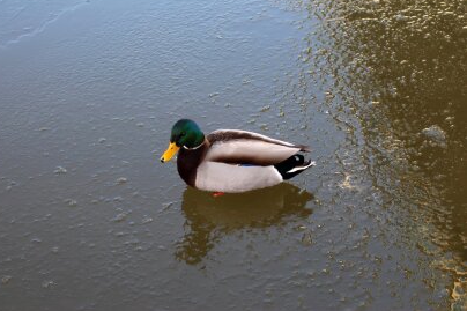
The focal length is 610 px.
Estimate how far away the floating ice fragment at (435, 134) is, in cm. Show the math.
Edges: (421, 133), (446, 133)
True span ≈ 22.8 cm
Span in the image = 446 − 421 = 25 px
Distance = focal length × true span / span in the image = 610 × 22.8 / 25 = 556.3 cm
